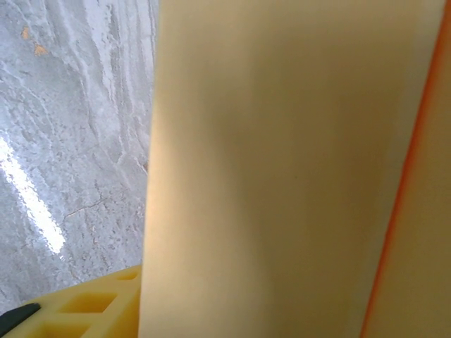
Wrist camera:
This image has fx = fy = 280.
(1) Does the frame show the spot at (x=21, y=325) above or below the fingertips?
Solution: Below
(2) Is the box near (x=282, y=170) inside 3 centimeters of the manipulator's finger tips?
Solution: No
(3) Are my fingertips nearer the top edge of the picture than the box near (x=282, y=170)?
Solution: No
